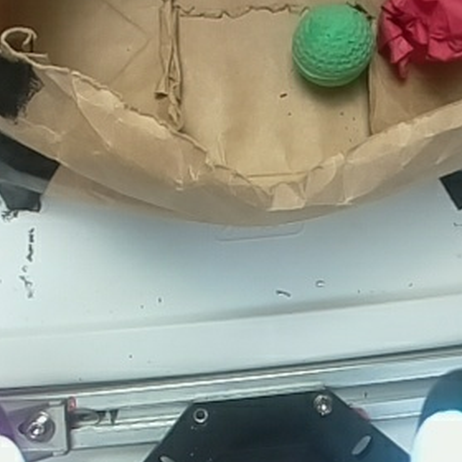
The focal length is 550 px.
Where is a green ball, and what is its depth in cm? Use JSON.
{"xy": [334, 33], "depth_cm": 25.5}
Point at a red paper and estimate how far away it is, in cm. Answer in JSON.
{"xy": [436, 12], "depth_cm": 24.8}
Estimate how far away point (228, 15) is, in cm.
29.3
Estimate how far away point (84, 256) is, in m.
0.284
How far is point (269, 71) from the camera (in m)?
0.291
